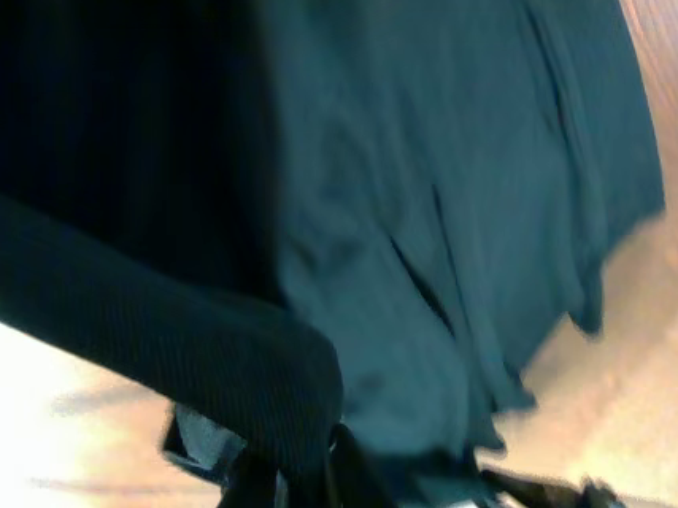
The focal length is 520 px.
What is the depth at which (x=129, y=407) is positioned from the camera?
21.6 cm

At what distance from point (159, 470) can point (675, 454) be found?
35.54 inches

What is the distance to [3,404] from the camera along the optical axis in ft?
0.582

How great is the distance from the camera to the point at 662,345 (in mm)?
773

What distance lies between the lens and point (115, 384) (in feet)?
0.674

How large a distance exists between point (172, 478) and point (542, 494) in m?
0.323

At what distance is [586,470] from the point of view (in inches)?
32.72

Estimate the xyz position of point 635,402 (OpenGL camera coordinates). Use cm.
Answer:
(44.6, -22.4, -79.5)

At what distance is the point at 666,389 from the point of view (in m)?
0.804

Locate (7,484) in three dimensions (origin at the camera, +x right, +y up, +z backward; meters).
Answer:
(-0.134, -0.093, -0.195)

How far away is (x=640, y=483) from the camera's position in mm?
853

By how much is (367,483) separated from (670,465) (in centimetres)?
100.5

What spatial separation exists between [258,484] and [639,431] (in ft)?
3.017

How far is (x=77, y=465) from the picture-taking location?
0.213 m

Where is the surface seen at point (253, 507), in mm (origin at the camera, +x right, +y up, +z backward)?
(-11, -31, -61)

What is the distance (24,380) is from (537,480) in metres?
0.423

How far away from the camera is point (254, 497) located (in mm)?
63

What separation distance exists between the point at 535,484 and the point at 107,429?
1.229 feet
